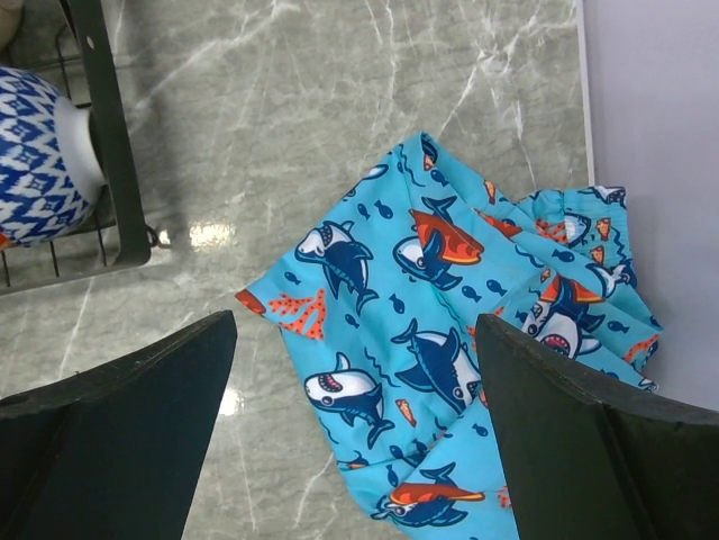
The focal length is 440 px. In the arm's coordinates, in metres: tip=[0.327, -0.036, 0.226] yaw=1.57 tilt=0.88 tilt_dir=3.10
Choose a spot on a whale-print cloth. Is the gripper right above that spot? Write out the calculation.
Whale-print cloth: at (375, 300)
Where the gripper would land: (351, 291)
Offset right in the picture ~ 0.020 m
Offset up in the picture ~ -0.008 m
Picture right, in the arm's axes = (cos(yaw), sin(yaw)) = (cos(1.57), sin(1.57)) = (0.001, 1.000)
Picture up, in the arm's axes = (-sin(yaw), cos(yaw)) = (-1.000, 0.001)
Move = offset right * picture right + offset up * picture up = 0.020 * (0.001, 1.000) + (-0.008) * (-1.000, 0.001) = (0.008, 0.020) m
Goal = tip + move = (0.327, -0.036) + (0.008, 0.020) = (0.335, -0.016) m
Length of the move = sqrt(0.008**2 + 0.020**2) = 0.022 m
Lined up (within 0.02 m)? 0.022 >= 0.02, so no
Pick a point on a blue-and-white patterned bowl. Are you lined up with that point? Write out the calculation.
Blue-and-white patterned bowl: at (51, 173)
Where the gripper would land: (351, 291)
Offset right in the picture ~ -0.178 m
Offset up in the picture ~ 0.074 m
Picture right, in the arm's axes = (cos(yaw), sin(yaw)) = (cos(1.57), sin(1.57)) = (0.001, 1.000)
Picture up, in the arm's axes = (-sin(yaw), cos(yaw)) = (-1.000, 0.001)
Move = offset right * picture right + offset up * picture up = -0.178 * (0.001, 1.000) + 0.074 * (-1.000, 0.001) = (-0.074, -0.178) m
Goal = tip + move = (0.327, -0.036) + (-0.074, -0.178) = (0.253, -0.214) m
Length of the move = sqrt((-0.074)**2 + (-0.178)**2) = 0.193 m
Lined up (within 0.02 m)? 0.193 >= 0.02, so no
